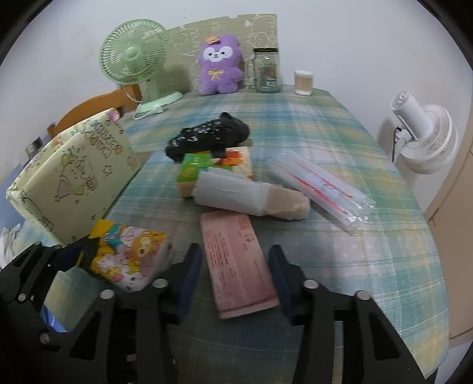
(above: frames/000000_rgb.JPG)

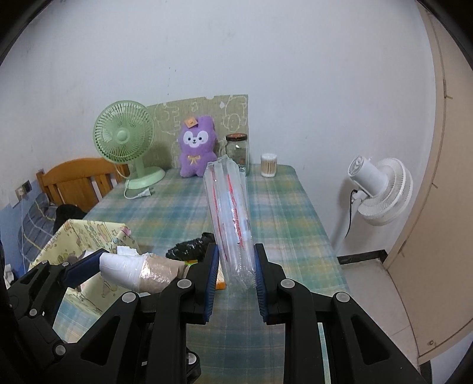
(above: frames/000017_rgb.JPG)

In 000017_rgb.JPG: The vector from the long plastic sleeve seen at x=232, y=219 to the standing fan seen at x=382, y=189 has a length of 67.1 cm.
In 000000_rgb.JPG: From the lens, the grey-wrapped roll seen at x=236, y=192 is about 14.4 cm away.
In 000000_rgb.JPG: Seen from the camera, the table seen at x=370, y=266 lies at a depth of 10.7 cm.
